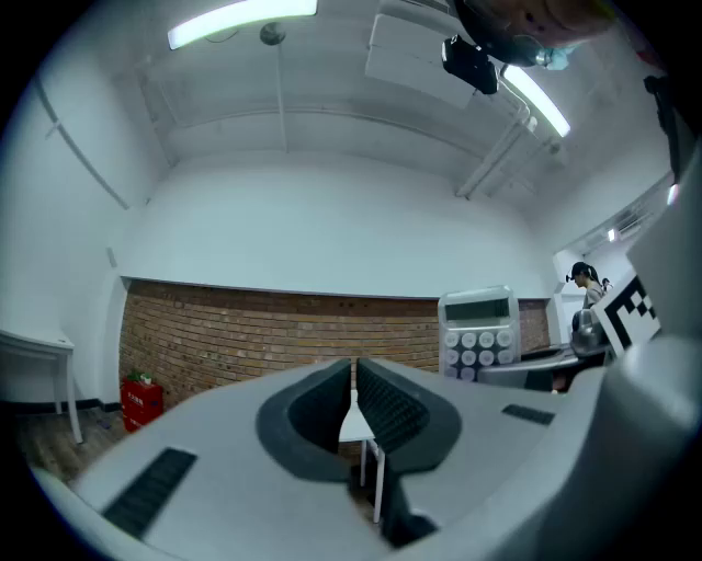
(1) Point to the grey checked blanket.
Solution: not in frame
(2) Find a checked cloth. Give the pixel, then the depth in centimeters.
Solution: checked cloth not found
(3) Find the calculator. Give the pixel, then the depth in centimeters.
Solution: (479, 332), 15cm
